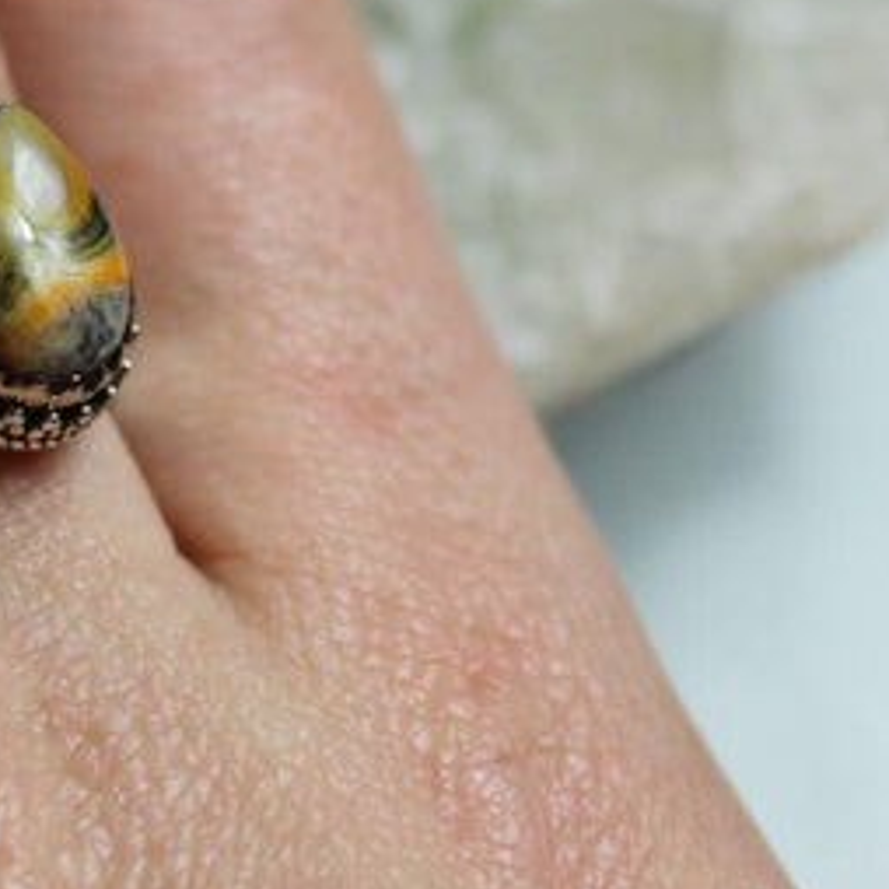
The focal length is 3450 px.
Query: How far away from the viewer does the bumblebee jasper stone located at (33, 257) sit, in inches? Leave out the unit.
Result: 6.3
